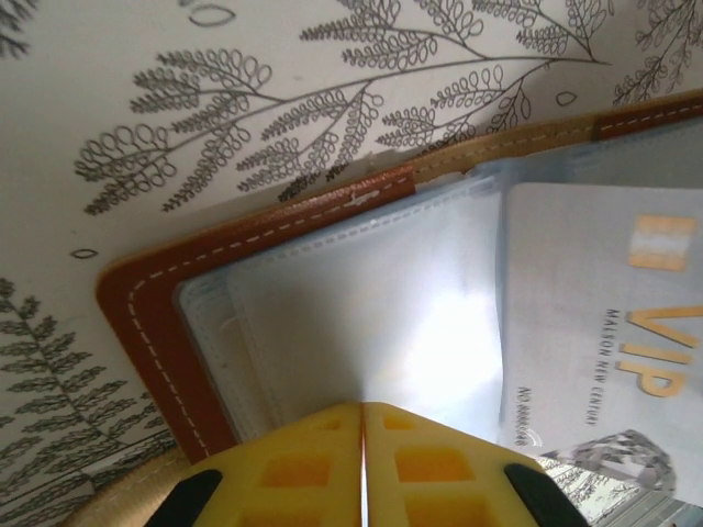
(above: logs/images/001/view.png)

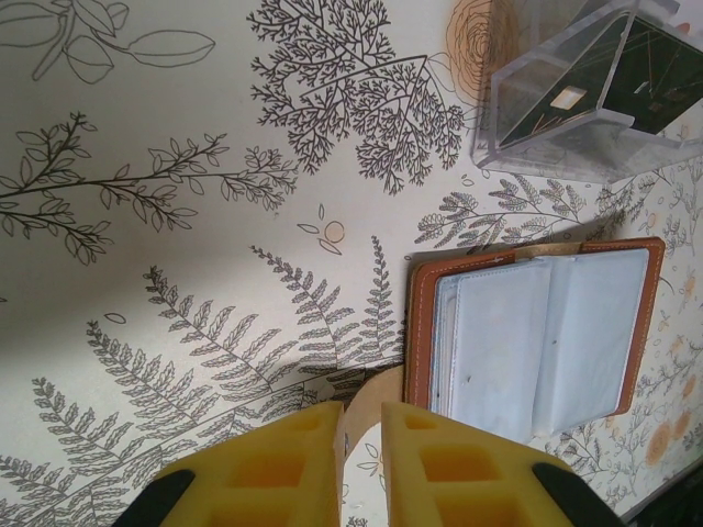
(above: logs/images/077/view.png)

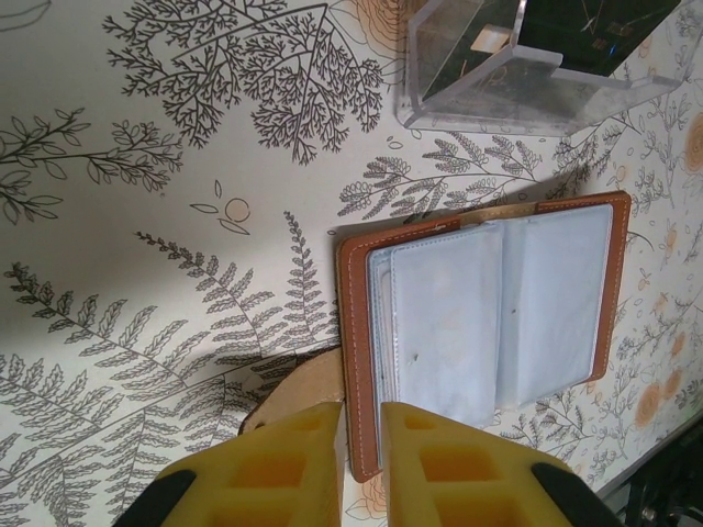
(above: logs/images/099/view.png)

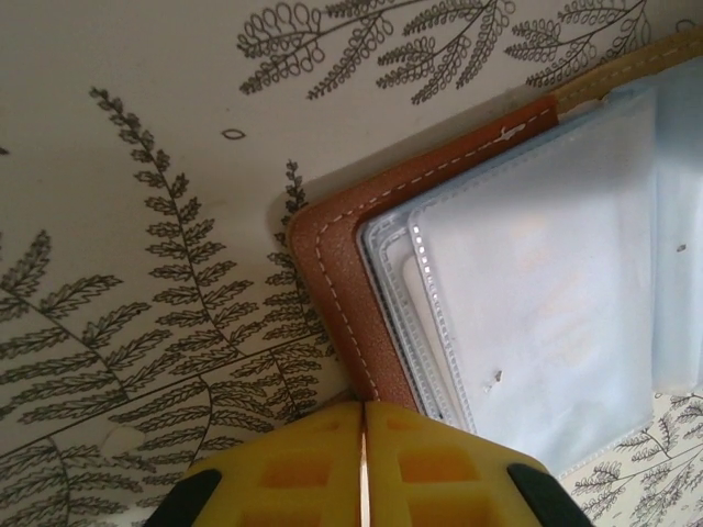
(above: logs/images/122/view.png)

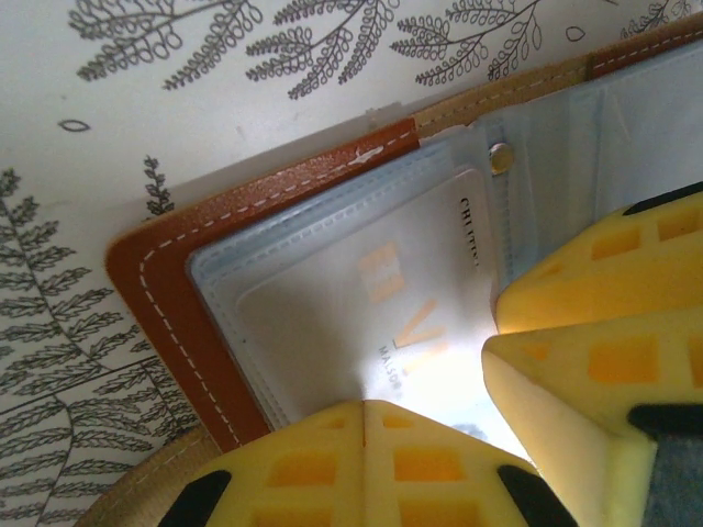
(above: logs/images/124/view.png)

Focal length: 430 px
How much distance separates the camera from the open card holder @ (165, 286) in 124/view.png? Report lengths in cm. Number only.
6.7
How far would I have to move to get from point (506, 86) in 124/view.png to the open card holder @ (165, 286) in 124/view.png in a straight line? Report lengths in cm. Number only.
7.7
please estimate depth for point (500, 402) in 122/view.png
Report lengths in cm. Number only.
10.2
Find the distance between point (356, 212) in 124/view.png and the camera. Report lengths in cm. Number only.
7.7
